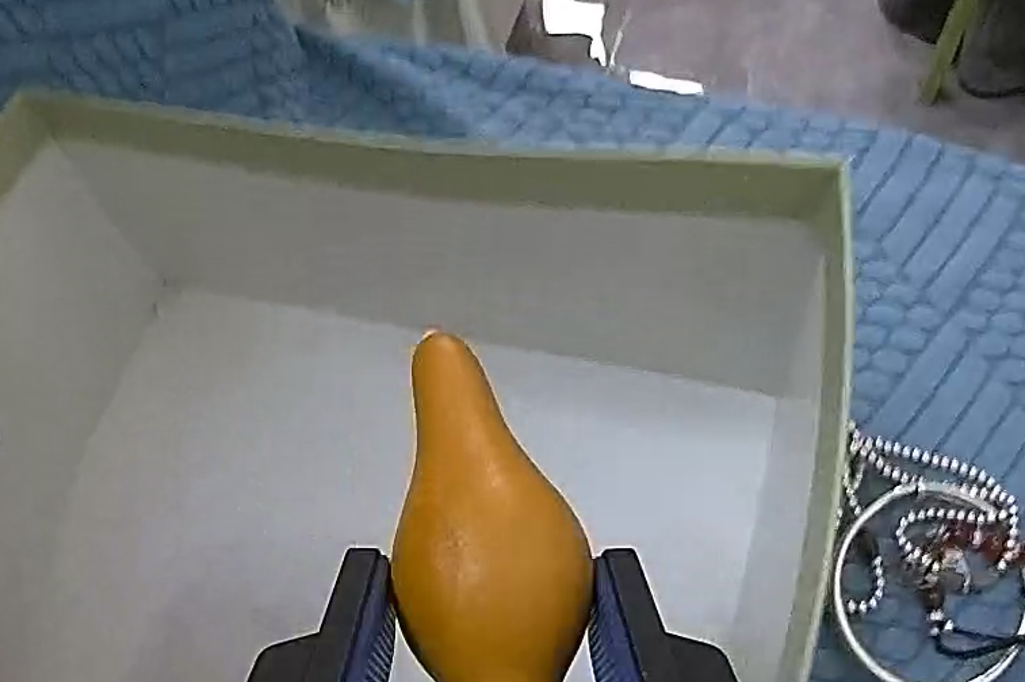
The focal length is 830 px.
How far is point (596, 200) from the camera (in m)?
0.181
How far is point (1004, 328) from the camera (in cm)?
24.8
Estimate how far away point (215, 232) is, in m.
0.257
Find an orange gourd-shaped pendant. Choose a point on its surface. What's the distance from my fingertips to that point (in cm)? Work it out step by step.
Where the fingertips would meet: pixel (486, 589), depth ≈ 12.9 cm
Orange gourd-shaped pendant: pixel (490, 558), depth ≈ 10.7 cm
Ahead = object depth − fingertip depth = 10.7 − 12.9 = -2.2 cm
Right of the fingertips ≈ 0.0 cm
Down from the fingertips ≈ -1.0 cm
Straight-line distance = √(ahead² + right² + down²) = √((-2.2)² + 0.0² + (-1.0)²) = 2.4 cm
